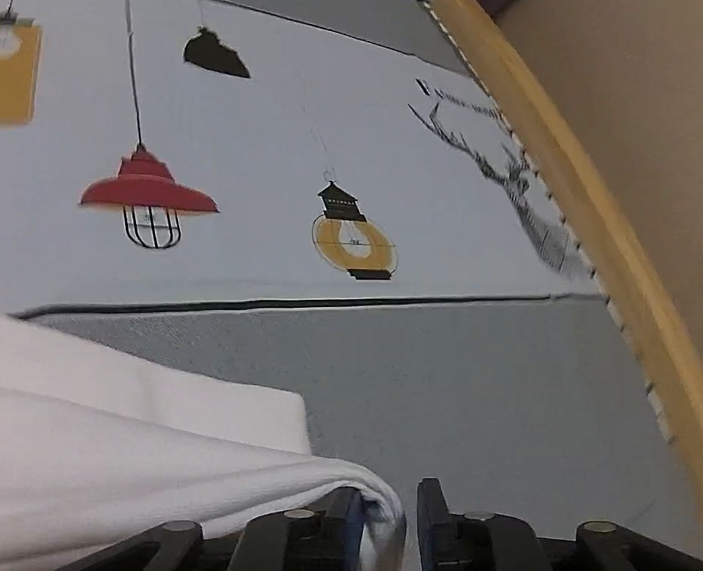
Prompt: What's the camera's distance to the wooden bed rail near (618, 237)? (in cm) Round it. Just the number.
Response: 45

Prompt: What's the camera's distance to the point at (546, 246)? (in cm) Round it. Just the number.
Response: 40

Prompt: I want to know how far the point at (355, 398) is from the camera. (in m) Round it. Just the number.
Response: 0.24

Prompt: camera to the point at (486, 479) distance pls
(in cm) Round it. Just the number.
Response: 25

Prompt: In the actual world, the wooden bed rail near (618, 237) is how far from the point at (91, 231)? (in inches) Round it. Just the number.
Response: 17

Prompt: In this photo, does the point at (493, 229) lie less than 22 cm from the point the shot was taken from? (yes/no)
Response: no

